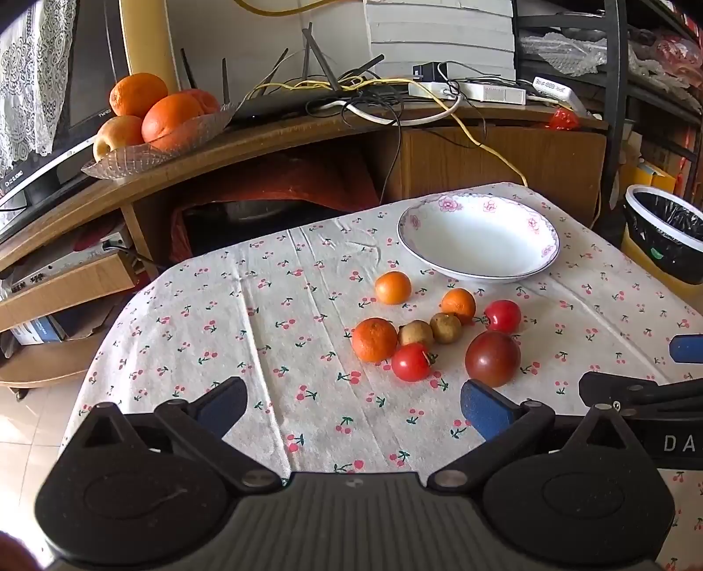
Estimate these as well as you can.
<question>Estimate how far from the lens the cherry-print tablecloth @ 273,333 is.
(A) 1404 mm
(B) 291 mm
(C) 3083 mm
(D) 639 mm</question>
<answer>(B)</answer>
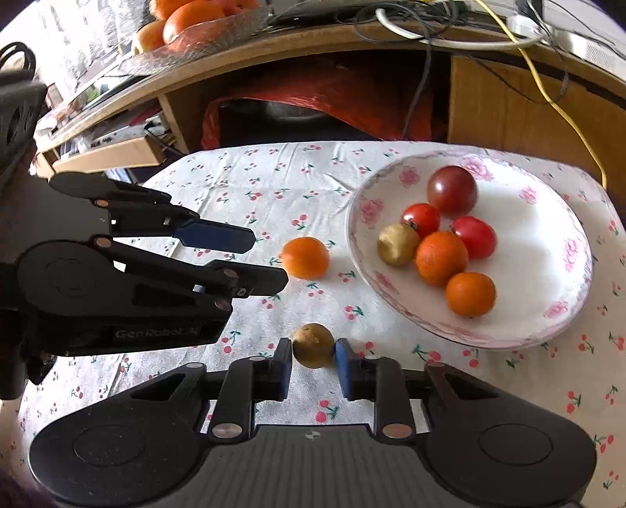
<question>Estimate how far from the lens the plate @ 528,260 is.
(A) 84 mm
(B) 41 mm
(C) 171 mm</question>
<answer>(C)</answer>
